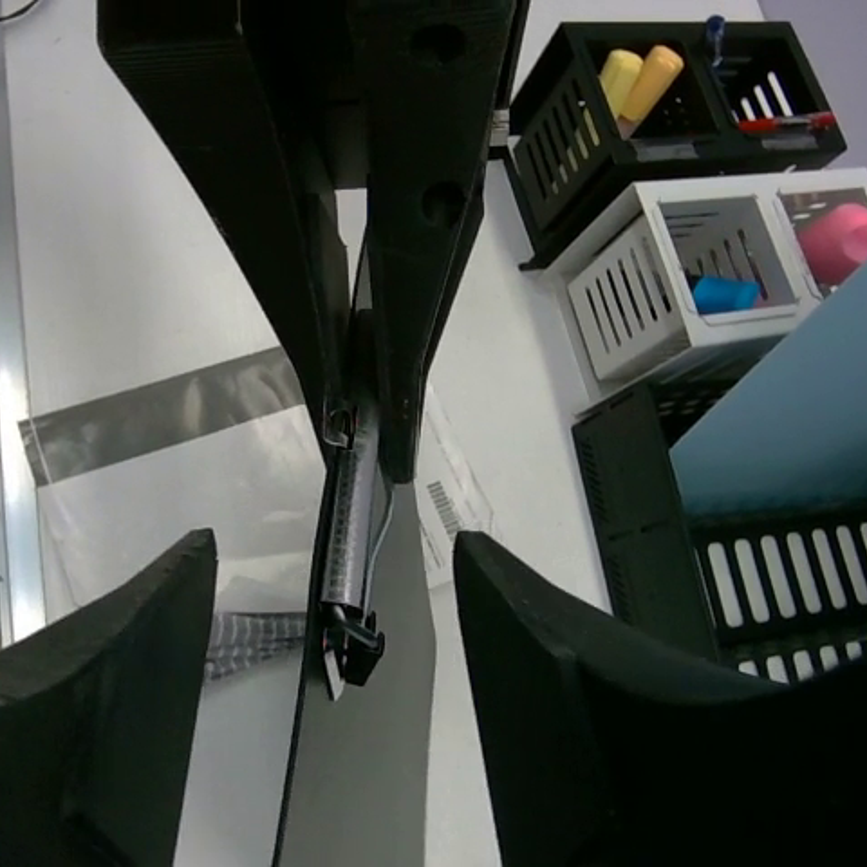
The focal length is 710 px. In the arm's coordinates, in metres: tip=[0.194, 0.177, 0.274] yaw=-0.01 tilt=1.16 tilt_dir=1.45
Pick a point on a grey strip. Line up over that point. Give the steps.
Grey strip: pixel (114, 428)
Where the gripper would land: (333, 549)
Offset right in the picture ~ -0.071 m
Offset up in the picture ~ 0.113 m
Picture right, in the arm's axes = (cos(yaw), sin(yaw)) = (cos(-0.01), sin(-0.01)) = (1.000, -0.010)
Picture up, in the arm's axes = (-sin(yaw), cos(yaw)) = (0.010, 1.000)
Move = offset right * picture right + offset up * picture up = -0.071 * (1.000, -0.010) + 0.113 * (0.010, 1.000) = (-0.070, 0.114) m
Target = tip + move = (0.194, 0.177) + (-0.070, 0.114) = (0.124, 0.291) m
Length of the move = sqrt((-0.070)**2 + 0.114**2) = 0.134 m
Already lined up (within 0.02 m)? 0.134 >= 0.02, so no
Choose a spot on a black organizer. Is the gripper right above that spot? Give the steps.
Black organizer: pixel (569, 167)
Where the gripper would land: (333, 549)
Offset right in the picture ~ 0.212 m
Offset up in the picture ~ 0.293 m
Picture right, in the arm's axes = (cos(yaw), sin(yaw)) = (cos(-0.01), sin(-0.01)) = (1.000, -0.010)
Picture up, in the arm's axes = (-sin(yaw), cos(yaw)) = (0.010, 1.000)
Move = offset right * picture right + offset up * picture up = 0.212 * (1.000, -0.010) + 0.293 * (0.010, 1.000) = (0.215, 0.291) m
Target = tip + move = (0.194, 0.177) + (0.215, 0.291) = (0.409, 0.468) m
Length of the move = sqrt(0.215**2 + 0.291**2) = 0.362 m
Lined up (within 0.02 m)? 0.362 >= 0.02, so no
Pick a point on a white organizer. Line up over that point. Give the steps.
White organizer: pixel (636, 324)
Where the gripper would land: (333, 549)
Offset right in the picture ~ 0.243 m
Offset up in the picture ~ 0.178 m
Picture right, in the arm's axes = (cos(yaw), sin(yaw)) = (cos(-0.01), sin(-0.01)) = (1.000, -0.010)
Picture up, in the arm's axes = (-sin(yaw), cos(yaw)) = (0.010, 1.000)
Move = offset right * picture right + offset up * picture up = 0.243 * (1.000, -0.010) + 0.178 * (0.010, 1.000) = (0.245, 0.176) m
Target = tip + move = (0.194, 0.177) + (0.245, 0.176) = (0.439, 0.353) m
Length of the move = sqrt(0.245**2 + 0.176**2) = 0.302 m
Already lined up (within 0.02 m)? 0.302 >= 0.02, so no
